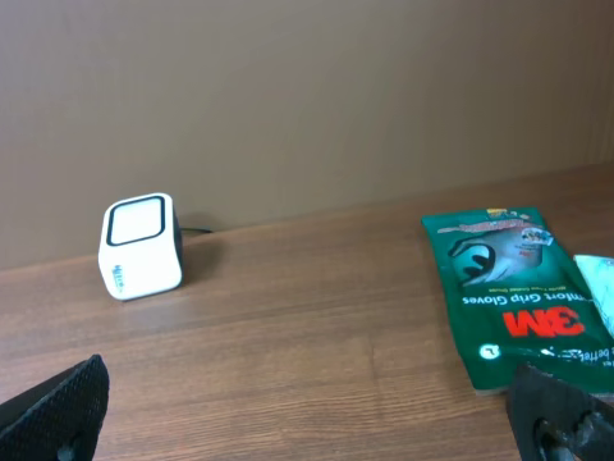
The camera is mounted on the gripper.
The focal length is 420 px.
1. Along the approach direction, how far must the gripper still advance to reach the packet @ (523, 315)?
~8.5 inches
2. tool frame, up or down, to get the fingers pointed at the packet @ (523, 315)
down
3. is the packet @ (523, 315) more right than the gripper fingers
yes
